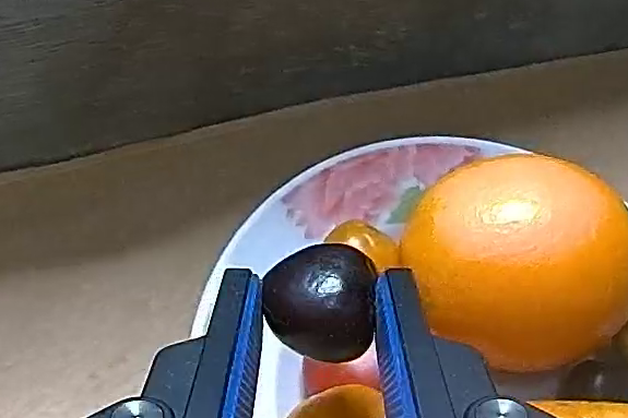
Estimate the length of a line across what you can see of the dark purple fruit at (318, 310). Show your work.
Physical size: about 2.2 cm
Endpoints: (315, 360), (322, 244)
Size in the image = sqrt((322 - 315)^2 + (360 - 244)^2) = 116 px
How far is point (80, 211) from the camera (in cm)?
19.9
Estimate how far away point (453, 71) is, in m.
0.275
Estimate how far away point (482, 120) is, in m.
0.269
